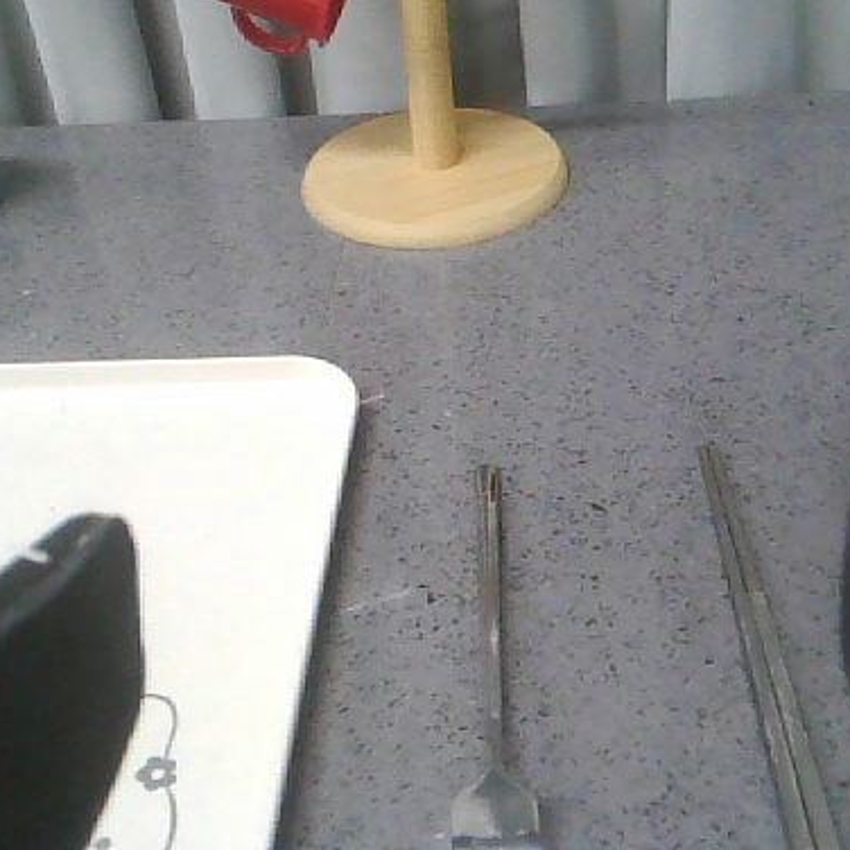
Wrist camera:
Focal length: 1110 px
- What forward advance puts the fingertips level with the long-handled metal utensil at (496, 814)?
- Roughly 145mm ahead of the tips.
